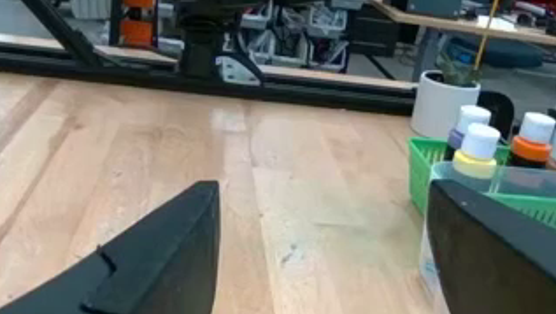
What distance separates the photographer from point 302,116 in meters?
0.717

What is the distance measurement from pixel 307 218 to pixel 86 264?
42.2 centimetres

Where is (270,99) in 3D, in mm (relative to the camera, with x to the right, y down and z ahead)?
(-10, -78, 754)

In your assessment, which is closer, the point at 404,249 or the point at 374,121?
the point at 404,249

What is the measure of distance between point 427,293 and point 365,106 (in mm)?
398

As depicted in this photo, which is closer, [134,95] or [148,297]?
[148,297]

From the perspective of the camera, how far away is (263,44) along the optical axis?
7.676 feet

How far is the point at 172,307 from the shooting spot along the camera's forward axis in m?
0.075

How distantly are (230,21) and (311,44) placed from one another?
1699 millimetres

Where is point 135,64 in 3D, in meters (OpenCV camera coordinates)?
(-0.194, -0.128, 0.763)

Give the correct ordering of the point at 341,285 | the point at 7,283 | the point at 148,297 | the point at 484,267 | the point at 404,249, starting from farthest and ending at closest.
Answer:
1. the point at 404,249
2. the point at 341,285
3. the point at 7,283
4. the point at 484,267
5. the point at 148,297

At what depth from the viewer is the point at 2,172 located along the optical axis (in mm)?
475

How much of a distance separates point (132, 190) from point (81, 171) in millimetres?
54

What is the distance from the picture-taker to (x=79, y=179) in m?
0.486

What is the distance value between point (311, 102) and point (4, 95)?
37.9 cm

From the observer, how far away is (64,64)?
0.715m

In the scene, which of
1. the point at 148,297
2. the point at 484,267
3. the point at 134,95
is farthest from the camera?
the point at 134,95

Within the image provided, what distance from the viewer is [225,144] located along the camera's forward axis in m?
0.605

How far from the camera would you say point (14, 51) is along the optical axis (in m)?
0.738

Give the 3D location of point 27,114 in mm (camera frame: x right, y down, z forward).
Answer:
(-265, -45, 590)

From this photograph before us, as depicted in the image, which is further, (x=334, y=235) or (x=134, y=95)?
(x=134, y=95)

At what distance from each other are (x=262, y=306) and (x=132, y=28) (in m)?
2.591

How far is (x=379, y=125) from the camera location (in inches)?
28.85
